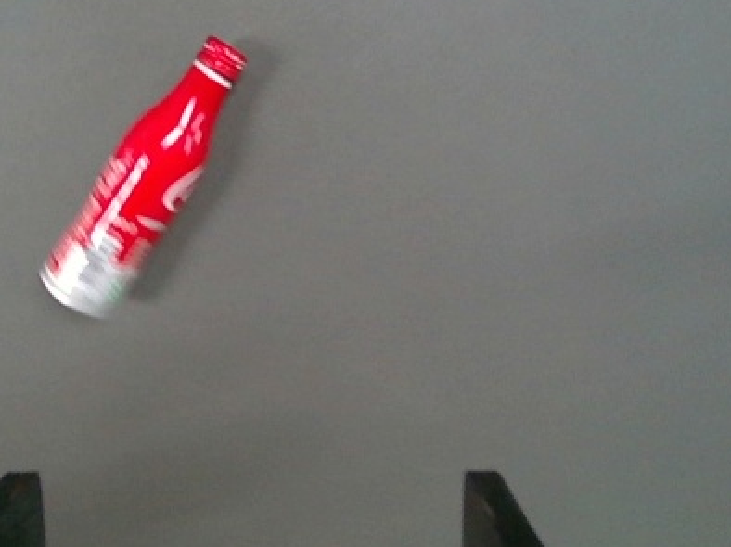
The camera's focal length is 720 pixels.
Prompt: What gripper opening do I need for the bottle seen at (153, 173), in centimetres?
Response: I'd say 5.0 cm.

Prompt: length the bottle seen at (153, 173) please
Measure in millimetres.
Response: It measures roughly 188 mm.

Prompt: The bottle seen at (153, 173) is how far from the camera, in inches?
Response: 16.4 in from the camera.

